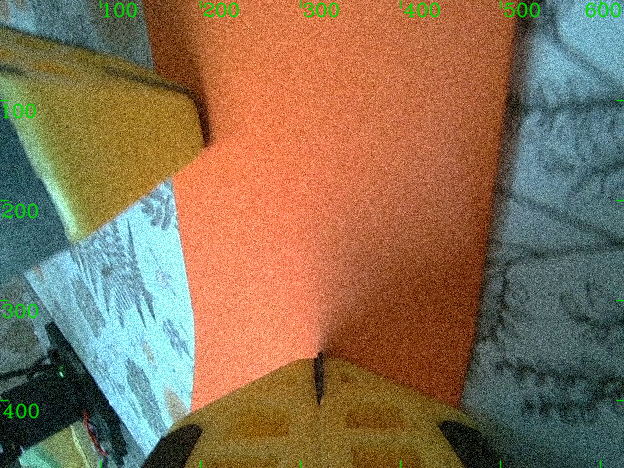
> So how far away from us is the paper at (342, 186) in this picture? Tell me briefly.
About 0.072m.
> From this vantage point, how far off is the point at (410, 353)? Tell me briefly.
Around 0.071m.
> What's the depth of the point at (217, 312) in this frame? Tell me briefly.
The depth is 0.125m.
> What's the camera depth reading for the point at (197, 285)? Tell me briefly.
0.130m.
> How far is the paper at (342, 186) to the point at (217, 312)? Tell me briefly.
Somewhere around 0.073m.
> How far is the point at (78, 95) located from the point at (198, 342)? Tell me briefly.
Estimated: 0.099m.
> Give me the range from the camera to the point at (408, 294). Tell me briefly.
The depth is 0.068m.
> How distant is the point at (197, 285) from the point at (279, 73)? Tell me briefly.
roughly 0.081m
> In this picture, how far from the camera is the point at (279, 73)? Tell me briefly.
The point at (279, 73) sits about 0.075m away.
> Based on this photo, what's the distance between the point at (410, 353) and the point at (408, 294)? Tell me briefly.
0.012m
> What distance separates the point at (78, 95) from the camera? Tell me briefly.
Approximately 0.073m.
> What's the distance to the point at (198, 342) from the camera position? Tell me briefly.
0.145m, roughly.
